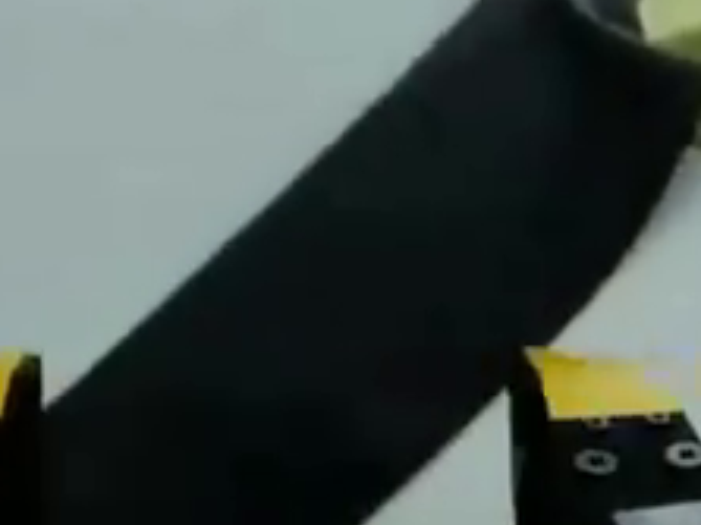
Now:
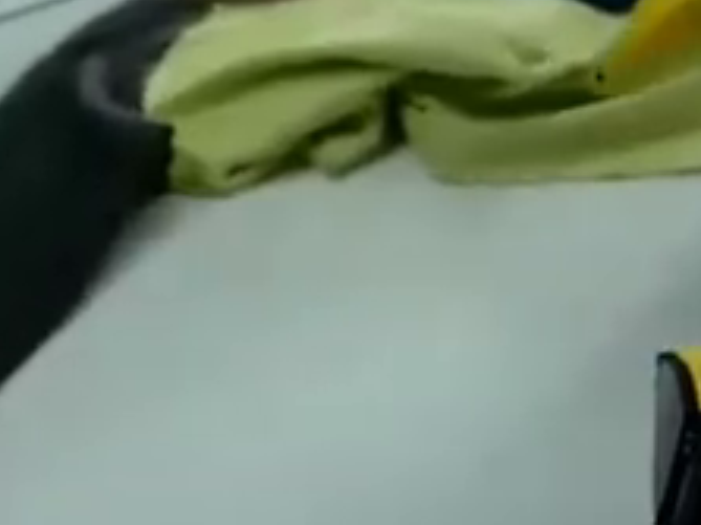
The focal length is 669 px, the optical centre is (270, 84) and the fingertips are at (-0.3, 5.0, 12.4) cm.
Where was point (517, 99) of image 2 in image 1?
out of view
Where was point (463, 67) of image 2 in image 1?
out of view
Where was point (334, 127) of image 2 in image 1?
out of view
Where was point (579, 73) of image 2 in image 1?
out of view
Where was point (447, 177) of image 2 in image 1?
out of view
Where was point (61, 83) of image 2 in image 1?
out of view
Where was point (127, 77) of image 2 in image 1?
[618, 6]
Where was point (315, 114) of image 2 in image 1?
out of view
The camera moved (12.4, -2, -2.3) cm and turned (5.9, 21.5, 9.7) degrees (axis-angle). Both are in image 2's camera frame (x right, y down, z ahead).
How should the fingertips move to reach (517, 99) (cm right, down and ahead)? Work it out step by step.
In image 1: out of view, so can't triangulate
Estimated depth ≈ 30.5 cm
Right of the camera ≈ 11.8 cm
Down from the camera ≈ 0.7 cm
From the fingertips = (right, down, depth) − fingertips = (11.8, 0.7, 30.5) − (-0.3, 5.0, 12.4) = (12.1, -4.3, 18.1) cm
Between the fingers? no
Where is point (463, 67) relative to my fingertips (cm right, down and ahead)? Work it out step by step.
In image 1: out of view, so can't triangulate
Estimated depth ≈ 31.0 cm
Right of the camera ≈ 9.2 cm
Down from the camera ≈ -0.8 cm
From the fingertips = (right, down, depth) − fingertips = (9.2, -0.8, 31.0) − (-0.3, 5.0, 12.4) = (9.5, -5.8, 18.6) cm
Between the fingers? no
